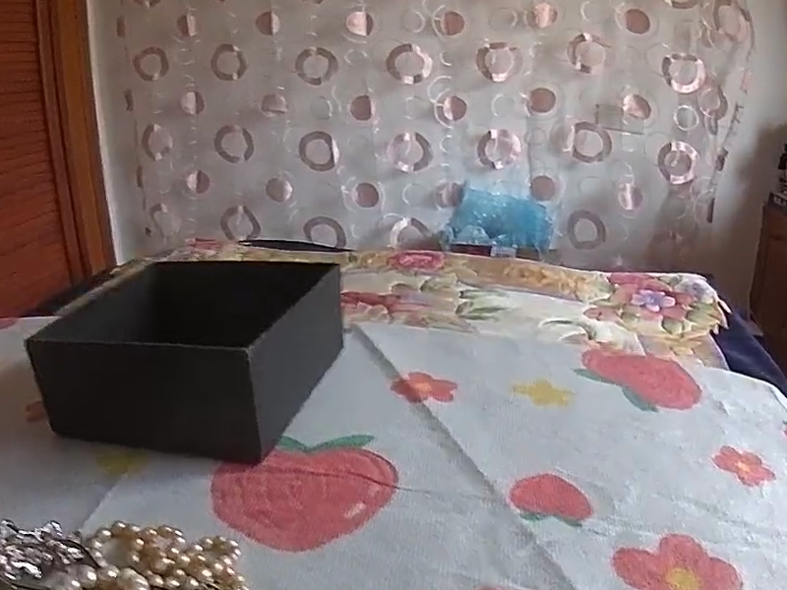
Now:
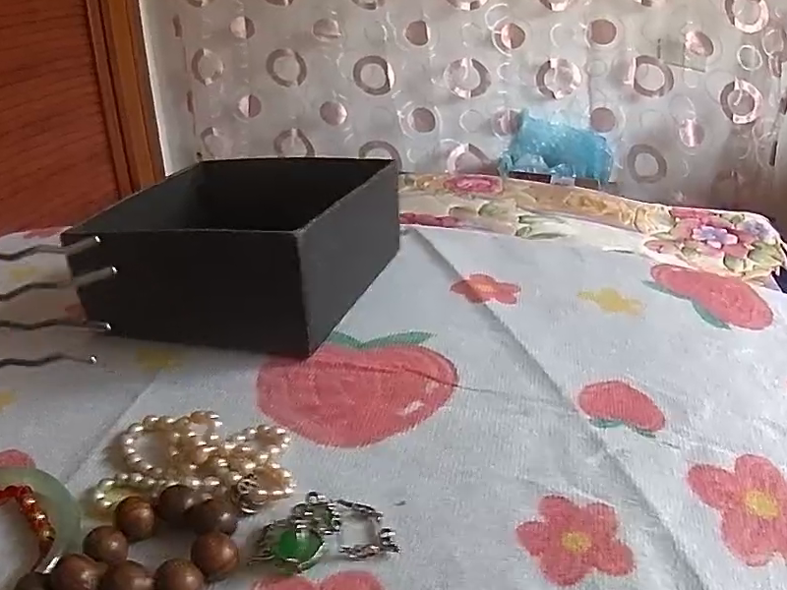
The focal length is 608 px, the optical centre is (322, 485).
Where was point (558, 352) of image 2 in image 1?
[491, 448]
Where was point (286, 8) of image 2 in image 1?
[235, 83]
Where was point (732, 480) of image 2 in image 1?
[655, 560]
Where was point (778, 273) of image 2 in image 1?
[716, 332]
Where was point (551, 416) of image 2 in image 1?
[484, 512]
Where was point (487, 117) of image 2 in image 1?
[429, 190]
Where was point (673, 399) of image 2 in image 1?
[600, 488]
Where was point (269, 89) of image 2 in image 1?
[216, 166]
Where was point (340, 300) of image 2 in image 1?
[288, 405]
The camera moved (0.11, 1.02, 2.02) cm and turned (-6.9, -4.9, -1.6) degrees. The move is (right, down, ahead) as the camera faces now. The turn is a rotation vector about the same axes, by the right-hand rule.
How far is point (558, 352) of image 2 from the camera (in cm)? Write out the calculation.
Match in image 1: (491, 448)
Lens distortion: too large to triangulate
Depth by eye: about 24.2 cm
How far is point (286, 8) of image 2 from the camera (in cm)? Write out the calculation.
Match in image 1: (235, 83)
Lens distortion: too large to triangulate
Depth by eye: about 164.0 cm
